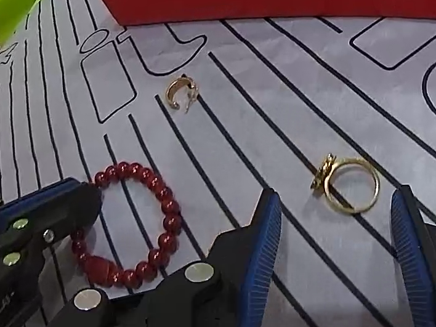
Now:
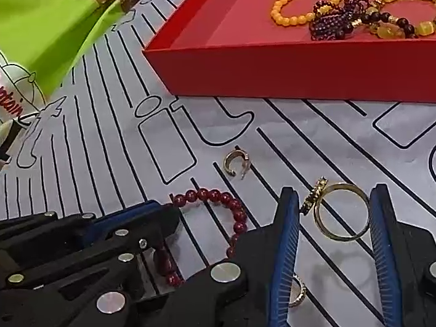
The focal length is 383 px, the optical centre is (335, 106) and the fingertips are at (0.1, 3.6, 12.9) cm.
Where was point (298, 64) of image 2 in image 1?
out of view
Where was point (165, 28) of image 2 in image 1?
out of view
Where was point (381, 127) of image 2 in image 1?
[360, 45]
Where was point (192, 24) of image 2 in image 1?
out of view
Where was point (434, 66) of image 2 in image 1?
out of view
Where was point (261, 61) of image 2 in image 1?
out of view
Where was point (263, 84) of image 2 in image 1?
out of view
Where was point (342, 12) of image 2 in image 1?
out of view
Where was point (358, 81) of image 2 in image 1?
out of view
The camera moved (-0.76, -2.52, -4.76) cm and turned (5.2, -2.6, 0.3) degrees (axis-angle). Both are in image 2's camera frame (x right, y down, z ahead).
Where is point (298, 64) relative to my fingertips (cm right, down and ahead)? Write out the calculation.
Same point in image 1: out of view, so can't triangulate
Depth ≈ 23.2 cm
Right of the camera = (x − centre x) × depth ÷ focal length = (298 − 335) × 23.2 ÷ 383 = -2.2 cm
Down from the camera = (y − centre y) × depth ÷ focal length = (64 − 106) × 23.2 ÷ 383 = -2.5 cm
From the fingertips = (right, down, depth) − fingertips = (-2.2, -2.5, 23.2) − (0.1, 3.6, 12.9) = (-2.3, -6.1, 10.3) cm
Between the fingers? no
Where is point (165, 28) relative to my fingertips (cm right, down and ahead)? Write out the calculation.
Same point in image 1: out of view, so can't triangulate
Depth ≈ 28.0 cm
Right of the camera ≈ -13.6 cm
Down from the camera ≈ -6.3 cm
From the fingertips = (right, down, depth) − fingertips = (-13.6, -6.3, 28.0) − (0.1, 3.6, 12.9) = (-13.7, -9.9, 15.1) cm
Between the fingers? no
